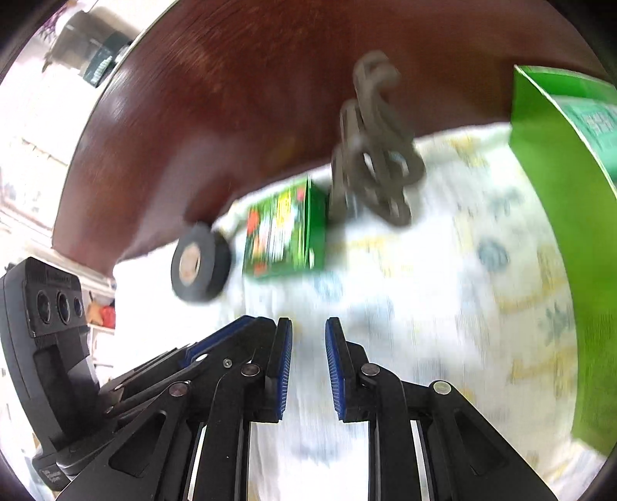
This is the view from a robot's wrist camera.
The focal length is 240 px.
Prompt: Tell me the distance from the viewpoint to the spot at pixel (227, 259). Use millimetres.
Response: The spot at pixel (227, 259) sits about 194 millimetres away.

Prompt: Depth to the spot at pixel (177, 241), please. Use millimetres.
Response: Approximately 227 millimetres.

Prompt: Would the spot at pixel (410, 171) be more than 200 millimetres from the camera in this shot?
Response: no

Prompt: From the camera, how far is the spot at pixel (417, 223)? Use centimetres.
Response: Looks like 13 centimetres.

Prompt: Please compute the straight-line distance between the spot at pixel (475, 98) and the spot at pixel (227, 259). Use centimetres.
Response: Roughly 22 centimetres.

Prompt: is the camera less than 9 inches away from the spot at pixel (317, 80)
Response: yes

